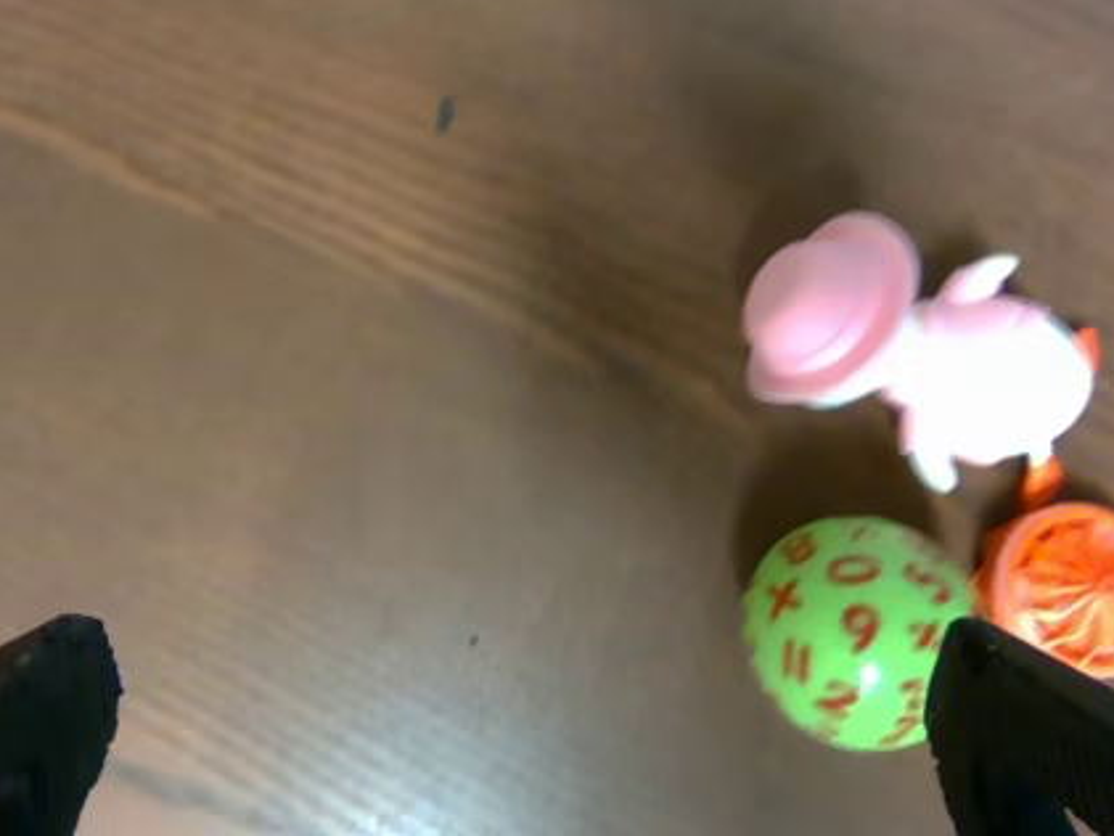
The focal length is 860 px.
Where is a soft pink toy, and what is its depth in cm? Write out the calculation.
Pixel: (967, 358)
Edges: (765, 265), (1071, 423)
Span in the image = √((1071 - 765)² + (423 - 265)²) = 344 px
Real span ≈ 10.4 cm
Distance = focal length × real span / span in the image = 860 × 10.4 / 344 = 26.0 cm
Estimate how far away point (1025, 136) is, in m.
0.32
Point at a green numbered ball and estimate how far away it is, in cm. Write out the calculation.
Pixel: (856, 599)
Edges: (809, 732), (888, 522)
Span in the image = √((888 - 809)² + (732 - 522)²) = 224 px
Real span ≈ 6.3 cm
Distance = focal length × real span / span in the image = 860 × 6.3 / 224 = 24.2 cm
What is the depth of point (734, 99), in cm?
33.3
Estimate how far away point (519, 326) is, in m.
0.32
